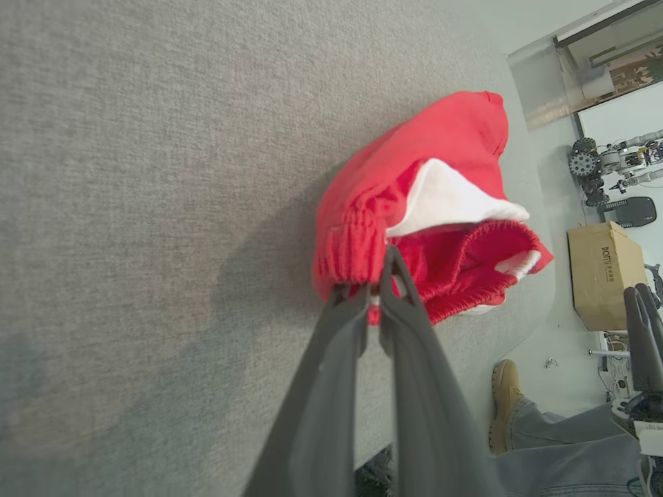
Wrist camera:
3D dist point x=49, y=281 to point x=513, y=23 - 119.7 cm
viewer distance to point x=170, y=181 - 12.8 cm
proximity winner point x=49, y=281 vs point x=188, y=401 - point x=49, y=281
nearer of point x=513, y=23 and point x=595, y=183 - point x=513, y=23
